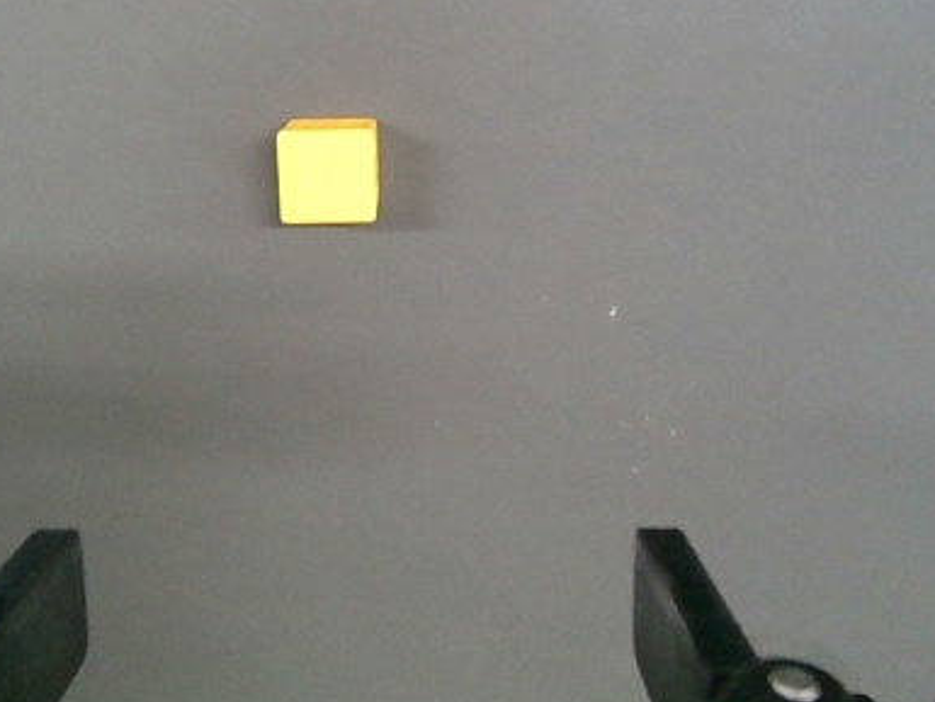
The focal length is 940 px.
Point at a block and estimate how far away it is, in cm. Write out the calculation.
Position in the image: (326, 173)
Endpoints: (275, 172), (382, 172)
Size in the image = 382 - 275 = 107 px
Real size: about 5.6 cm
Distance = focal length * real size / size in the image = 940 * 5.6 / 107 = 49.2 cm
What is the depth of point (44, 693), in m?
0.138
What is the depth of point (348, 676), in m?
0.614
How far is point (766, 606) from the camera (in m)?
0.603
